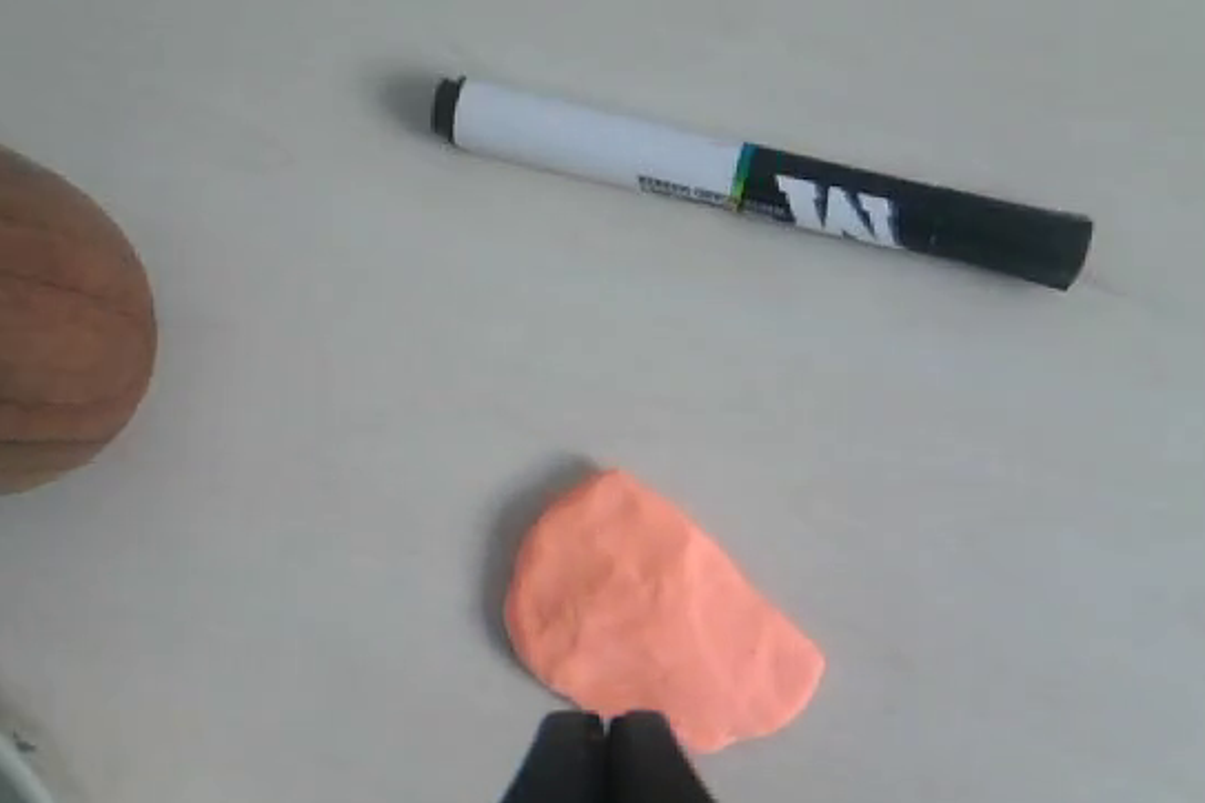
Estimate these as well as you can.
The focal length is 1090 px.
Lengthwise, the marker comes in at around 14.6 cm.
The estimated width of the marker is 1.4 cm.
